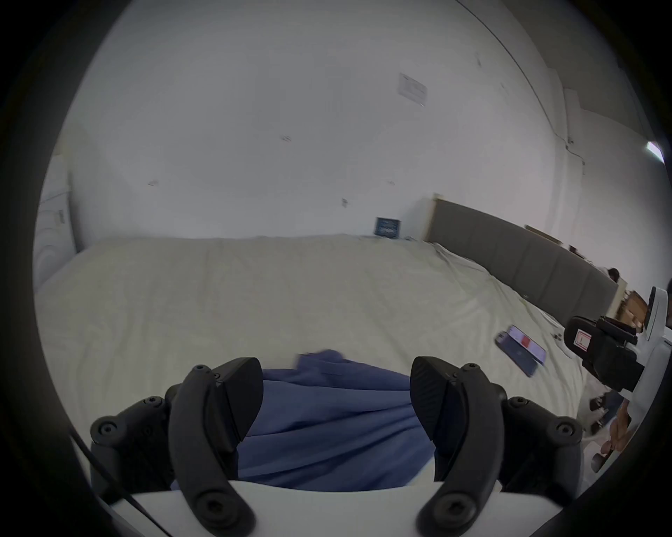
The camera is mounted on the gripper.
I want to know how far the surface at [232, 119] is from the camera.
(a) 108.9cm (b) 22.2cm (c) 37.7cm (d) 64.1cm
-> d
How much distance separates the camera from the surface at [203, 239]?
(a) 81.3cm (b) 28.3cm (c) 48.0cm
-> a
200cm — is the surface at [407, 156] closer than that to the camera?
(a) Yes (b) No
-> a
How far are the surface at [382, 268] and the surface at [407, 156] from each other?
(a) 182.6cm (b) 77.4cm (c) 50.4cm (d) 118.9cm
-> b
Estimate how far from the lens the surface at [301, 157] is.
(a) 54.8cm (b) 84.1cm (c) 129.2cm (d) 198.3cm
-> b
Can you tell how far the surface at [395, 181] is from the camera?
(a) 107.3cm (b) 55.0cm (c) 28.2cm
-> a
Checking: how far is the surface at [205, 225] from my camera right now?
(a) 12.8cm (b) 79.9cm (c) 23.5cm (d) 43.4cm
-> b
